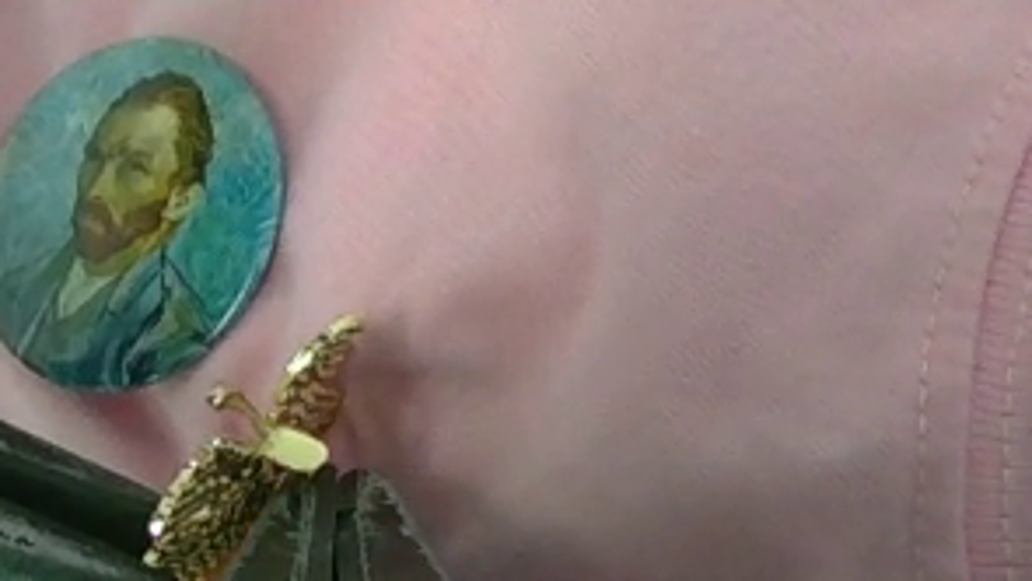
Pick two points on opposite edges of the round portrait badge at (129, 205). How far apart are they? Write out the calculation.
Physical size: about 4.4 cm
Edge pixels: (129, 43), (129, 386)
Size in the image = 386 - 43 = 343 px
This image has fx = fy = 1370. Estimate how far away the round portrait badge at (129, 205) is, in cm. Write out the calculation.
Distance from the camera = focal length * physical size / size in the image = 1370 * 4.4 / 343 = 17.6 cm
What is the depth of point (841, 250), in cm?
13.2
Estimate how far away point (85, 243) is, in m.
0.17
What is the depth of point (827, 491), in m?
0.13
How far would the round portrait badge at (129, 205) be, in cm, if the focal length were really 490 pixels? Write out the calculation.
Distance from the camera = focal length * physical size / size in the image = 490 * 4.4 / 343 = 6.3 cm
